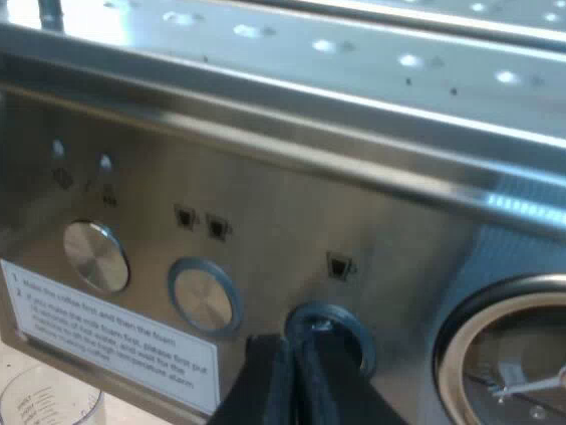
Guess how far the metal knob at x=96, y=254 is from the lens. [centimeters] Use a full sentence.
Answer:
The metal knob at x=96, y=254 lies at roughly 14.5 cm from the camera.
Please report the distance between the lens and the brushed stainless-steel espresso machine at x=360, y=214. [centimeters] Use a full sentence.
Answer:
The brushed stainless-steel espresso machine at x=360, y=214 appears at a camera distance of 10.8 cm.
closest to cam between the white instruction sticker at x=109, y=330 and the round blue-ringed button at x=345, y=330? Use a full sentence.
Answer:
Between the white instruction sticker at x=109, y=330 and the round blue-ringed button at x=345, y=330, the one more in the foreground is the round blue-ringed button.
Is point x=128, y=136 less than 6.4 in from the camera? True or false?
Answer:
true
